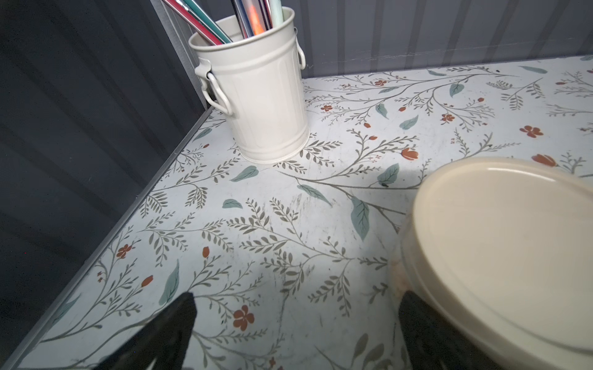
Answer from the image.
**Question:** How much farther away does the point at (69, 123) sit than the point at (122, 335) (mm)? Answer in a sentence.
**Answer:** Measured from the camera, the point at (69, 123) sits behind the point at (122, 335) by 84 mm.

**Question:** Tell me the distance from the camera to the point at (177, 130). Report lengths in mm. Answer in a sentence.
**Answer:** The estimated depth of the point at (177, 130) from the camera is 373 mm.

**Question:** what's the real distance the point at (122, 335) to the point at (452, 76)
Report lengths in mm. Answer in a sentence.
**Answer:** The vector from the point at (122, 335) to the point at (452, 76) has a length of 437 mm.

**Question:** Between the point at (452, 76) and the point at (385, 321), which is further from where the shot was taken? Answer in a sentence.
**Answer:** Of the point at (385, 321) and the point at (452, 76), the one with the larger depth is the point at (452, 76).

